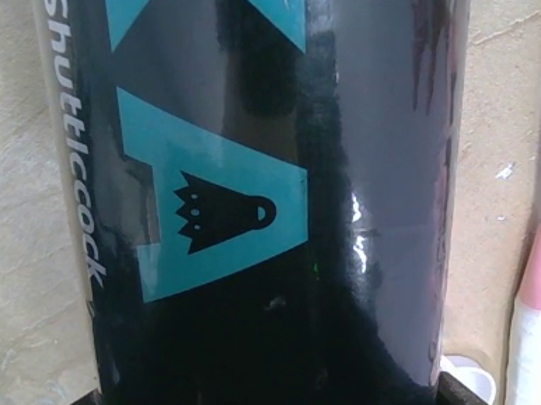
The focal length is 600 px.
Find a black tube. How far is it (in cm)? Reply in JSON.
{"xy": [257, 56], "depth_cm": 7.6}
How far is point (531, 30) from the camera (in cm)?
20.8
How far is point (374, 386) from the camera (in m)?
0.100
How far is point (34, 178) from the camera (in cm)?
18.0
